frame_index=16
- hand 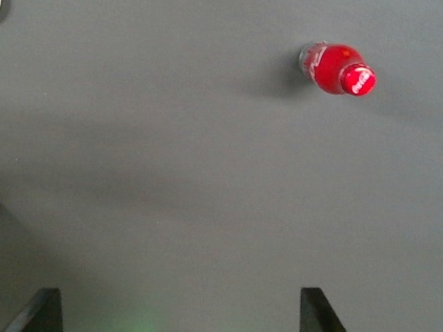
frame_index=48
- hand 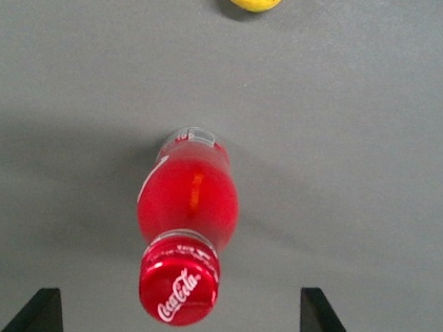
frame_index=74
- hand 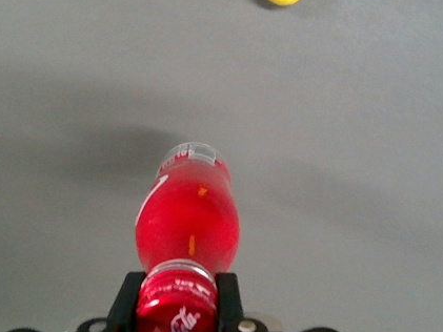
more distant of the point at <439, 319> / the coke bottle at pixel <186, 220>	point at <439, 319>
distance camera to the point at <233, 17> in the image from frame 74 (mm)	385
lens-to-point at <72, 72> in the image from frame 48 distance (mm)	282
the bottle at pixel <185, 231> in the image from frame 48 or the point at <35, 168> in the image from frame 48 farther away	point at <35, 168> in the image from frame 48
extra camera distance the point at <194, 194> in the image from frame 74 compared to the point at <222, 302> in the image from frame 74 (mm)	57
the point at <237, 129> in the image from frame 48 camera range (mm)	300
